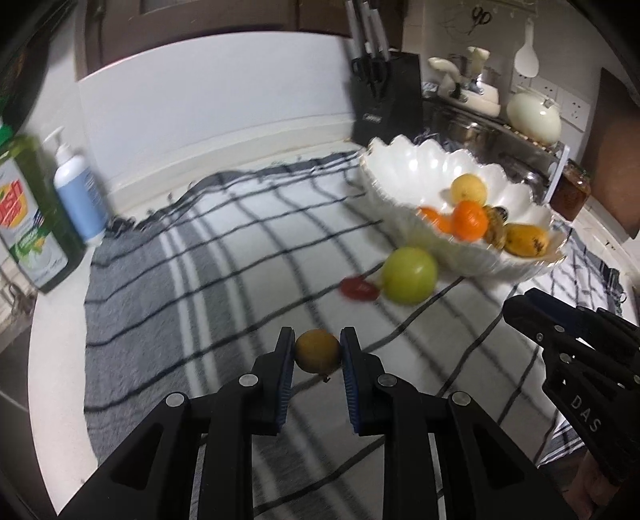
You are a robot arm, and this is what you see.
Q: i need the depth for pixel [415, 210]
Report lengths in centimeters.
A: Its depth is about 17.5 cm.
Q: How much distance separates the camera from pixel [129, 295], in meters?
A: Approximately 0.197 m.
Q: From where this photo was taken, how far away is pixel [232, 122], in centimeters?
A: 35.2 cm from the camera.
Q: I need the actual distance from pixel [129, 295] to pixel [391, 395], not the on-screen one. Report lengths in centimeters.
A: They're about 25.1 cm apart.
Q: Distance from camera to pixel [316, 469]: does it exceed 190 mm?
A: no
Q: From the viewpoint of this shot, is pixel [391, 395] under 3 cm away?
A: no
